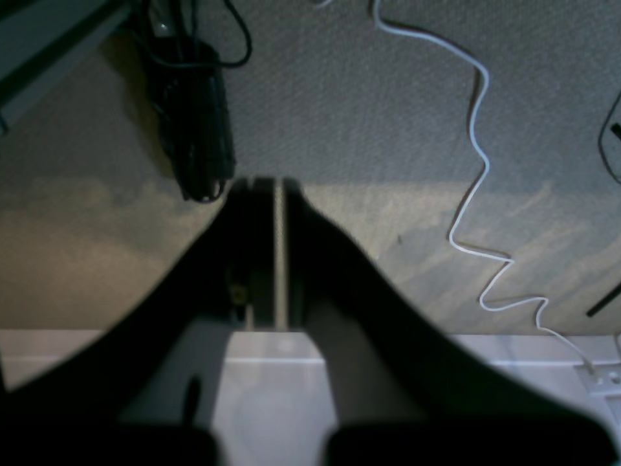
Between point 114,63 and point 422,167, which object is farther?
point 422,167

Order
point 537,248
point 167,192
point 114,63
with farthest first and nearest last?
1. point 537,248
2. point 167,192
3. point 114,63

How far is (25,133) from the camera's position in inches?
23.82

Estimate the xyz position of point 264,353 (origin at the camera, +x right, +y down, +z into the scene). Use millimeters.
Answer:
(-147, 380, 1108)

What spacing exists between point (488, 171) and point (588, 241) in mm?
417

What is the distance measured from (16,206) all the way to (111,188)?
227 millimetres

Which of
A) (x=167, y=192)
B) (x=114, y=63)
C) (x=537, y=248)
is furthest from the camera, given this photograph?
(x=537, y=248)

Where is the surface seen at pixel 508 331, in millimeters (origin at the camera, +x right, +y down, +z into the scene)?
(656, 331, 1254)

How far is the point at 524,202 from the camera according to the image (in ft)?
2.795

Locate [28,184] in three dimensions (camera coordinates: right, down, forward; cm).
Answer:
(-58.3, -10.0, 67.7)

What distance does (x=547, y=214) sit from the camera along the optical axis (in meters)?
0.887

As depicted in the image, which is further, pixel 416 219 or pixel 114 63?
pixel 416 219

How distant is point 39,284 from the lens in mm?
874

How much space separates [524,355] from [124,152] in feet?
4.421

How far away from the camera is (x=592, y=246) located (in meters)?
0.986

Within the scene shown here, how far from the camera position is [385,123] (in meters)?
0.673

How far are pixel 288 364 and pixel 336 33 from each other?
91.3 cm

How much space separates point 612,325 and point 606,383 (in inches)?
7.59

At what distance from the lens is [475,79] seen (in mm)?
637

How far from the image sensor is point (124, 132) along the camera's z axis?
2.048 ft

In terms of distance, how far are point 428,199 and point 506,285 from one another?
0.449m

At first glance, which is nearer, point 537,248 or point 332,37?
point 332,37

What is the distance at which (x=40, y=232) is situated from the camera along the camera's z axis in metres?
0.763
